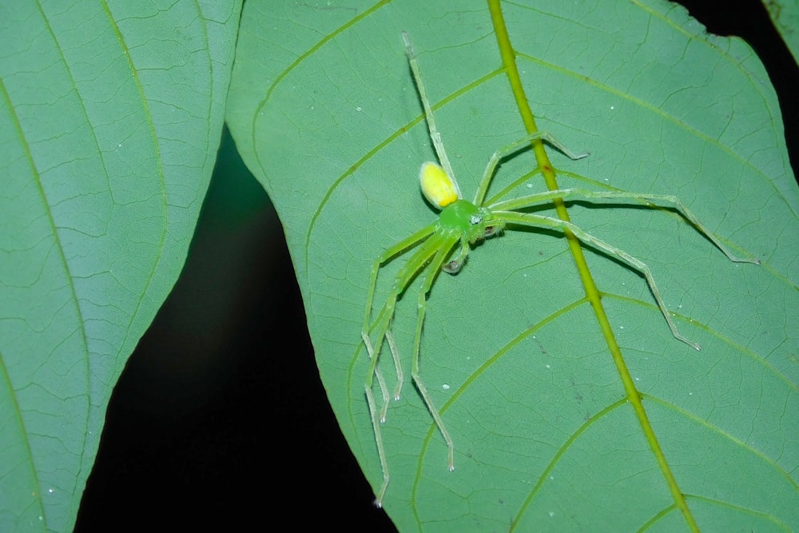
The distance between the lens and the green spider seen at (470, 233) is 9.3 cm.
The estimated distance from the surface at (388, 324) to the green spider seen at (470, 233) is 1.2 cm.
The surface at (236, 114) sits 8.1 cm from the camera.
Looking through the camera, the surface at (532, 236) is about 8.8 cm away.
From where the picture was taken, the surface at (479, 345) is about 8.5 cm away.
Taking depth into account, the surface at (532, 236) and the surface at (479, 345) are 1.2 cm apart.
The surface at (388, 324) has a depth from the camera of 8.9 cm.
